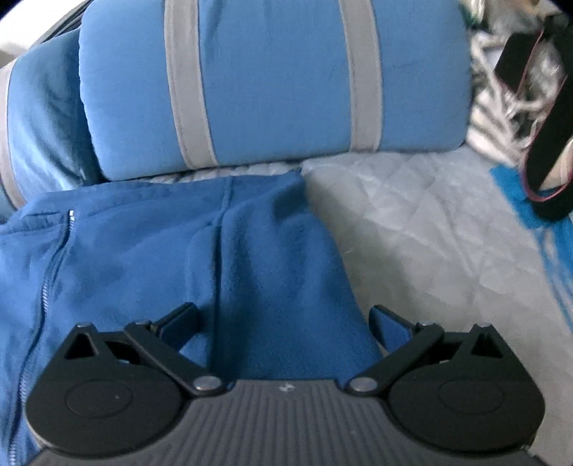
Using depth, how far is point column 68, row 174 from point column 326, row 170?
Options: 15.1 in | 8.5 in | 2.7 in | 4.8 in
15.1 in
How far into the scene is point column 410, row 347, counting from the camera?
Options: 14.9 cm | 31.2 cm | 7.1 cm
7.1 cm
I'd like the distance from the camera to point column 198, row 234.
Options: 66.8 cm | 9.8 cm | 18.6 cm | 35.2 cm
18.6 cm
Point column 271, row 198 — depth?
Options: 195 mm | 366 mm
195 mm
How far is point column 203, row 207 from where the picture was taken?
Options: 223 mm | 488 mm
223 mm
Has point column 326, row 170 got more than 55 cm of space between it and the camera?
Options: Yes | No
No
